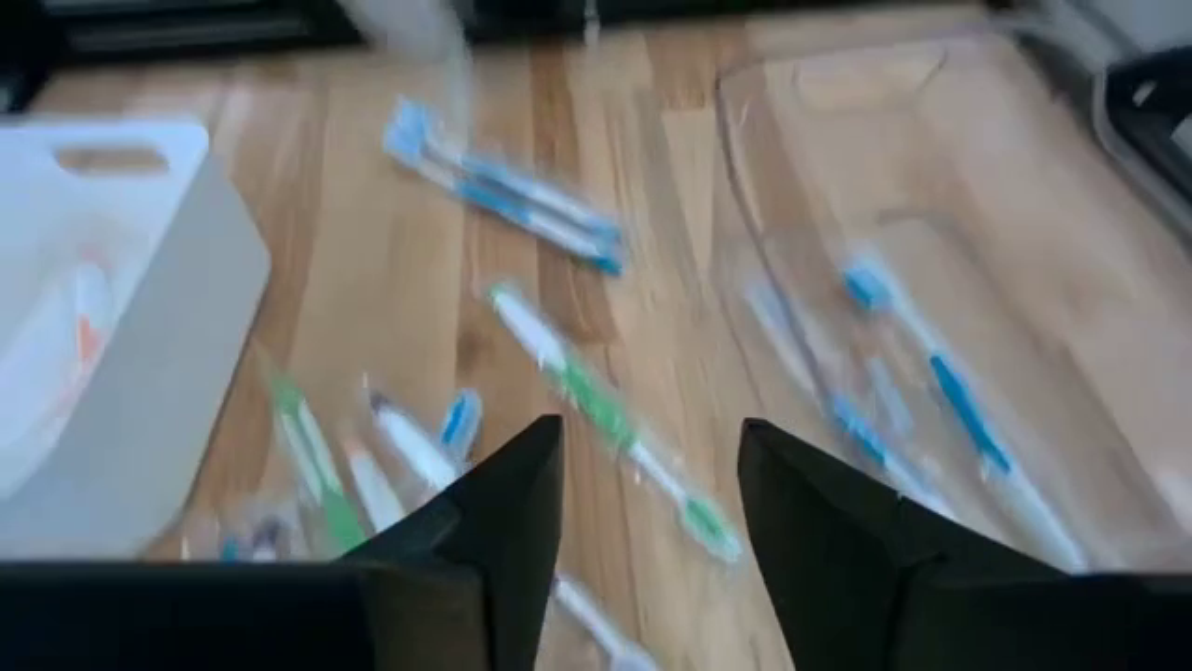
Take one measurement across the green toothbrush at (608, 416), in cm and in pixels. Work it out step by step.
True size ≈ 18.1 cm
Edge pixels: (490, 289), (738, 555)
Size in the image = √((738 - 490)² + (555 - 289)²) = 364 px
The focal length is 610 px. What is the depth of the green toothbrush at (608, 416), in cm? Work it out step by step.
Depth = focal length · true size / size in the image = 610 · 18.1 / 364 = 30.3 cm
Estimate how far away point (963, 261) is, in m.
0.328
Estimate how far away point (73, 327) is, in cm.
31.2
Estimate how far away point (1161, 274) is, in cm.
31.8
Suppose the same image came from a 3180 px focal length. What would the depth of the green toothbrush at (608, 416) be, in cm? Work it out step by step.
Depth = focal length · true size / size in the image = 3180 · 18.1 / 364 = 158.1 cm
